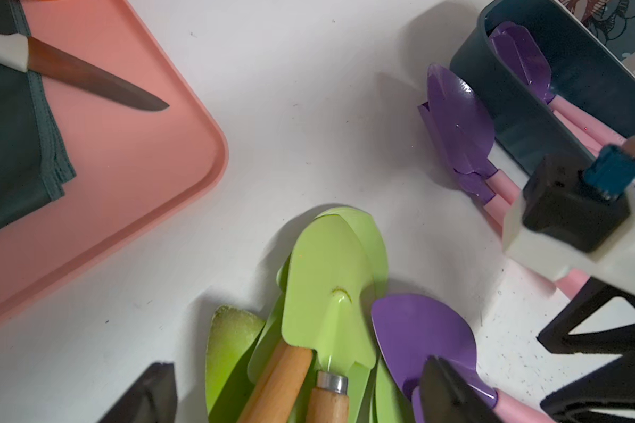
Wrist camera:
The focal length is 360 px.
For the pink tray at x=148, y=159 to reach the purple shovel at x=421, y=330, which vertical direction in the image does it need to move?
Answer: down
Is the gripper located left or right of the pink tray at x=148, y=159 in the camera view?
Answer: right
To put the pink tray at x=148, y=159 at the knife at x=16, y=51, which way in the frame must it move? Answer with up or down.
Answer: up
To put the purple shovel at x=421, y=330 where the pink tray at x=148, y=159 is, should it go right or left in the photo?
Answer: left
Which horizontal direction in the frame leads the knife at x=16, y=51 to the purple shovel at x=421, y=330?
Answer: right
